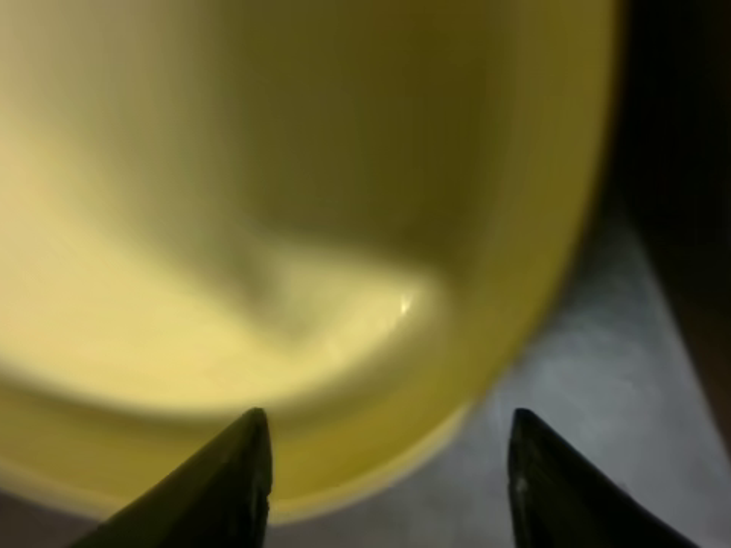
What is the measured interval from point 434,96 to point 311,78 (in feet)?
0.072

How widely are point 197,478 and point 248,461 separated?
0.046 feet

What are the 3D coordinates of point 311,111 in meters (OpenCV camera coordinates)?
(-0.010, -0.029, 0.090)

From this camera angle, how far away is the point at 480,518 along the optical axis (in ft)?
0.422

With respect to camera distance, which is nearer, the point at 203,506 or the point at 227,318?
the point at 203,506

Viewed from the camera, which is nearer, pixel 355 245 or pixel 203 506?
pixel 203 506

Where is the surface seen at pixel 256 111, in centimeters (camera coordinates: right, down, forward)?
(-2.0, -3.0, 9.2)

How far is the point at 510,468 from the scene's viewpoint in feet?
0.328

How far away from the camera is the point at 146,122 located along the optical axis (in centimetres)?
9.7

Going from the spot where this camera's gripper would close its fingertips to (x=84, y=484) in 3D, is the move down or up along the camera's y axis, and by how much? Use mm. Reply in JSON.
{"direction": "down", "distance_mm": 19}

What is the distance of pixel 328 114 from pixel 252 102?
1.4cm

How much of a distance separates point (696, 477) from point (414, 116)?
0.332 ft

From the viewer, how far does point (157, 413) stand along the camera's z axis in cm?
13.3

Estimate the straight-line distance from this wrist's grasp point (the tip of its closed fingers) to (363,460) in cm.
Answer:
1.0

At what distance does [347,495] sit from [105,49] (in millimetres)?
99

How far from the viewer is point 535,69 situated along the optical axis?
7.8cm

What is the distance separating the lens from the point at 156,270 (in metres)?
0.114

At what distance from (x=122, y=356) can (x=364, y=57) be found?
0.315 feet

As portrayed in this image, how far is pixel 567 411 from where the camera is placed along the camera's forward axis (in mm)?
108

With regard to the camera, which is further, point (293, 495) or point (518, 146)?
point (293, 495)

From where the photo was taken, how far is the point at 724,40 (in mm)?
73

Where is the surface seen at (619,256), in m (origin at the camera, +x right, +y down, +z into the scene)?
(0.047, -0.003, 0.090)

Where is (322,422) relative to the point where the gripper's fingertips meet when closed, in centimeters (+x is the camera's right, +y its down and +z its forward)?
(-1.3, 0.0, 2.0)

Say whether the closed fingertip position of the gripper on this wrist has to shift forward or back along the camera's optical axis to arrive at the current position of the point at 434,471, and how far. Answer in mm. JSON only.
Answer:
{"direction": "forward", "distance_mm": 30}

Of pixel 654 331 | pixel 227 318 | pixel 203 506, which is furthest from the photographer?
pixel 227 318

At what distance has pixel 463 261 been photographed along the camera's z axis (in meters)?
0.094

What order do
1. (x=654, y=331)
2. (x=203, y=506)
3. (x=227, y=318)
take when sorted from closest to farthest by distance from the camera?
1. (x=203, y=506)
2. (x=654, y=331)
3. (x=227, y=318)
